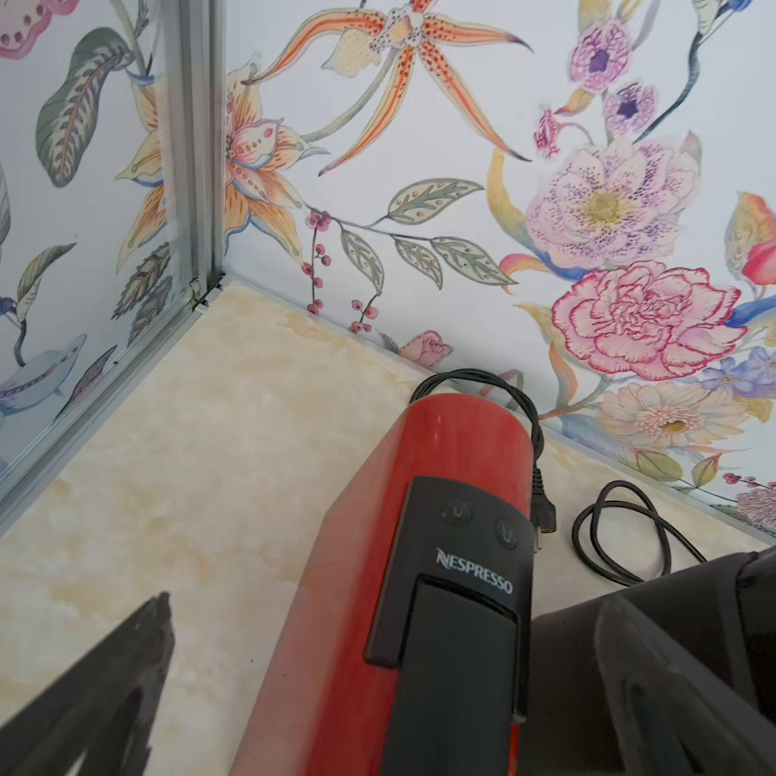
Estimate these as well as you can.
- How much space is there between your fingertips and the red machine seen at (395, 680), in millimeters? Roughly is fine.
- 64 mm
